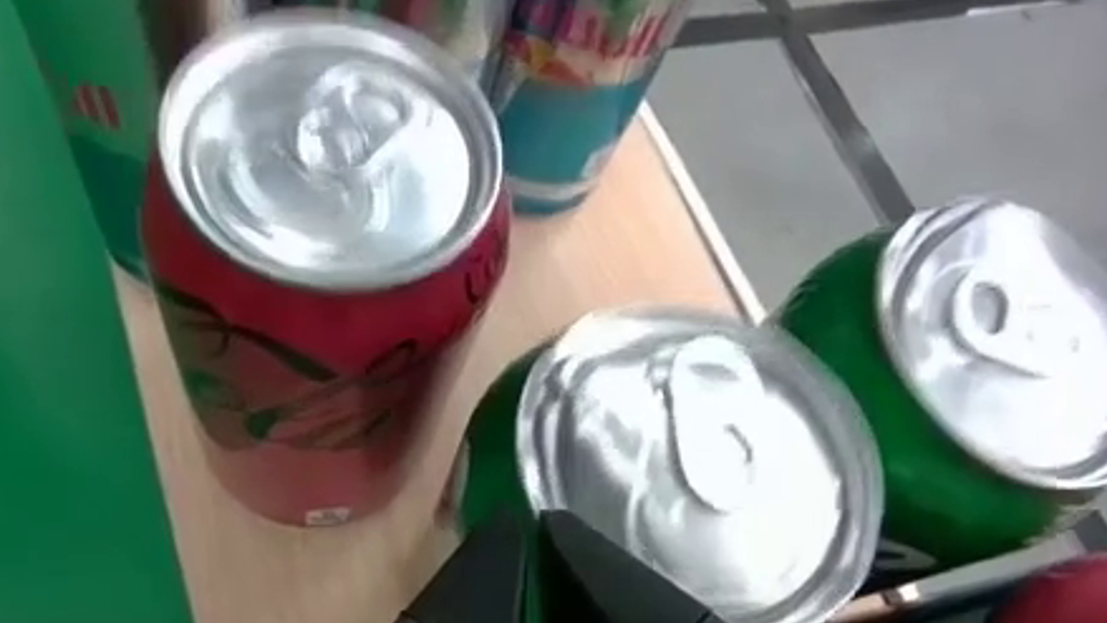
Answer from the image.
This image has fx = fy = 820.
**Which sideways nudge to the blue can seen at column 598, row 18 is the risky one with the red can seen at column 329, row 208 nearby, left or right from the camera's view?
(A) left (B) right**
(A)

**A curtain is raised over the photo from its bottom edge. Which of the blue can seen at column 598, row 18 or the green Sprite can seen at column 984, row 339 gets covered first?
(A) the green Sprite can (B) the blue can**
(A)

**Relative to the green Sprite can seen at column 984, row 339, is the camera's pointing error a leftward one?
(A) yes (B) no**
(A)

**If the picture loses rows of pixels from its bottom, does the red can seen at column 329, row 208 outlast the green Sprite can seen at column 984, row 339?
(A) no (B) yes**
(B)

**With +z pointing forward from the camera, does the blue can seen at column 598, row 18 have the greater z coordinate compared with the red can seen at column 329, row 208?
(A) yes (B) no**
(A)

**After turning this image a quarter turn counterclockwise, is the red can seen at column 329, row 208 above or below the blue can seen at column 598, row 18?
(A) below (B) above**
(A)

